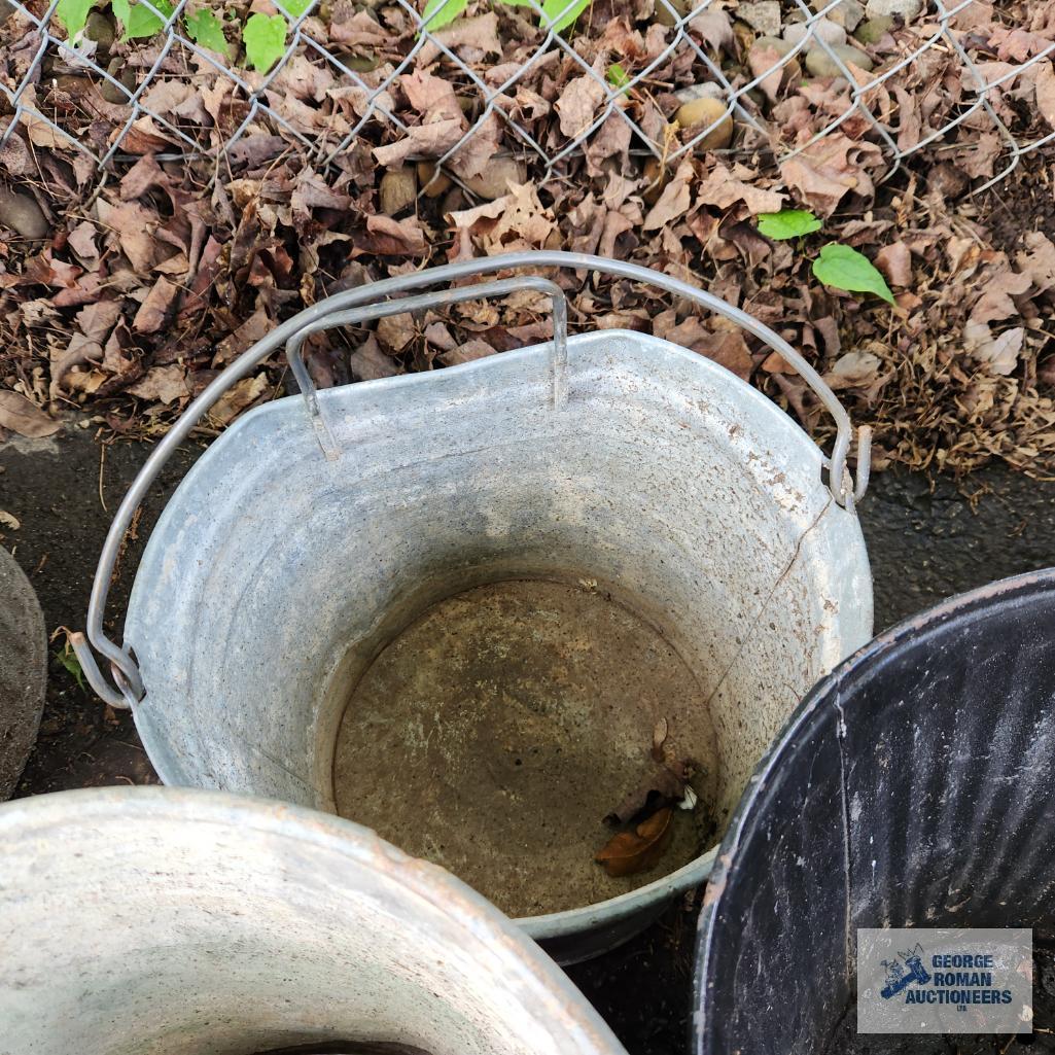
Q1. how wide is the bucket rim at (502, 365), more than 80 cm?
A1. no

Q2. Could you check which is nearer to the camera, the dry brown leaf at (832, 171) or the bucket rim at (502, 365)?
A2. the bucket rim

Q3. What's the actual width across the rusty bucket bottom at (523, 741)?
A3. 23.0 cm

